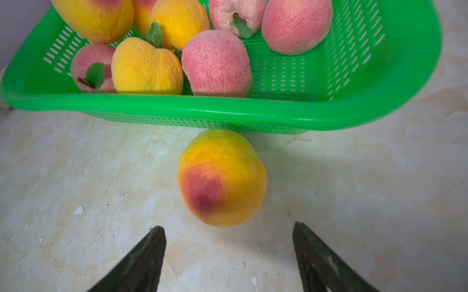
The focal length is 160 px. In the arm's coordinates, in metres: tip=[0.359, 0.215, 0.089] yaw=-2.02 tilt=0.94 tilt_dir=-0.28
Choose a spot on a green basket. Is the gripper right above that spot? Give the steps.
Green basket: at (202, 108)
Where the gripper would land: (246, 232)
Gap right in the image ≈ -0.013 m
Gap up in the image ≈ 0.067 m
Image right, in the arm's axes = (cos(yaw), sin(yaw)) = (cos(-2.02), sin(-2.02)) = (-0.434, -0.901)
Image up, in the arm's axes = (-sin(yaw), cos(yaw)) = (0.901, -0.434)
Move = gap right × image right + gap up × image up = -0.013 × (-0.434, -0.901) + 0.067 × (0.901, -0.434) = (0.066, -0.017) m
New position = tip + move = (0.359, 0.215) + (0.066, -0.017) = (0.425, 0.198) m
Length of the move = √(0.066² + (-0.017)²) = 0.068 m
Lined up (within 0.02 m)? 0.068 ≥ 0.02, so no
